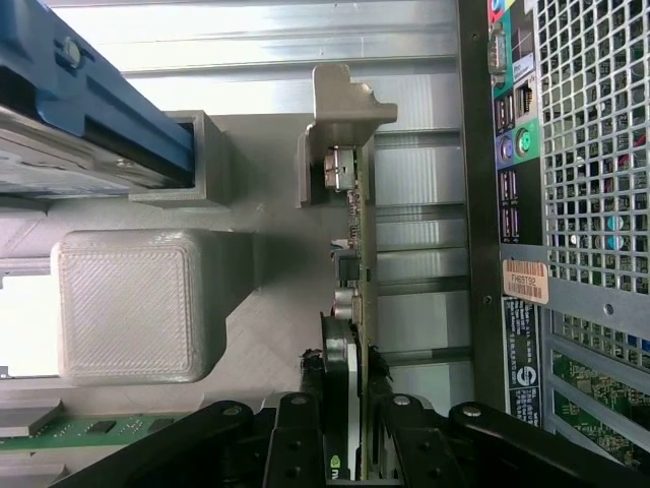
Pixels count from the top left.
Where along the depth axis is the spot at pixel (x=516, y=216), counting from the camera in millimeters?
186
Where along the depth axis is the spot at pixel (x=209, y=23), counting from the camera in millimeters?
212
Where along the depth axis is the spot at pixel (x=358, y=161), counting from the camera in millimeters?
130
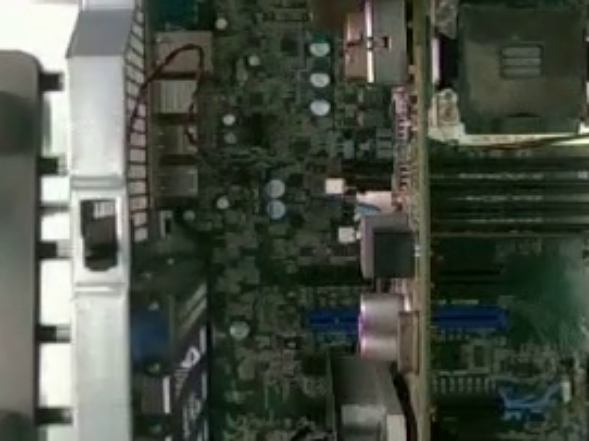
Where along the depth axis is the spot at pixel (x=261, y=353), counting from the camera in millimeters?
394
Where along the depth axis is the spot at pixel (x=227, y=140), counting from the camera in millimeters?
379
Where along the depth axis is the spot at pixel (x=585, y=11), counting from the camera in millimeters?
380
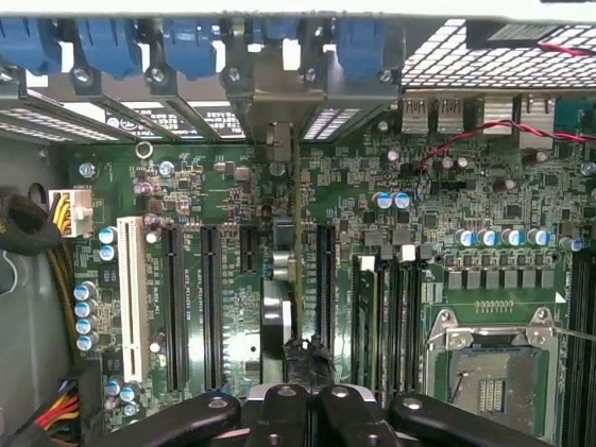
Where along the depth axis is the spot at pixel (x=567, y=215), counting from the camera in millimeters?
235
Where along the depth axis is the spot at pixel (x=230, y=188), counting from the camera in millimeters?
222
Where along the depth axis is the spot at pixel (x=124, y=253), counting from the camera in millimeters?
208
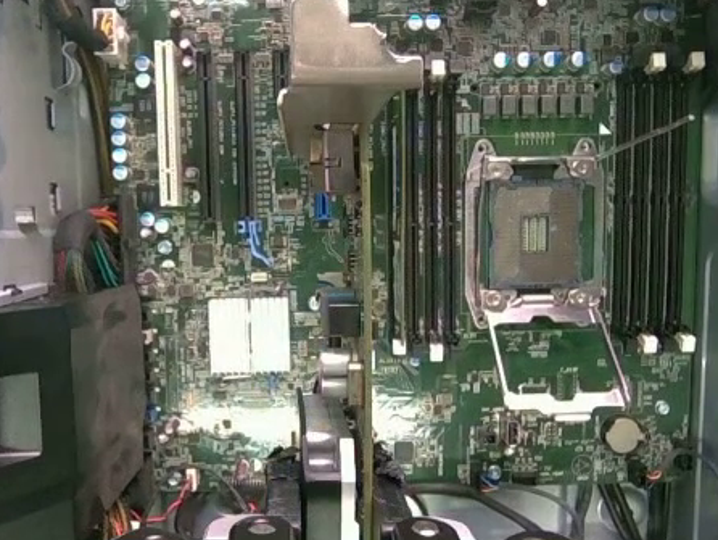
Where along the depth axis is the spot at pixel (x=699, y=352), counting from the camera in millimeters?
365
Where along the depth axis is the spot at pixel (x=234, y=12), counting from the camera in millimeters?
337
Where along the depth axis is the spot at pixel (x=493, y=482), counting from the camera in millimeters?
354
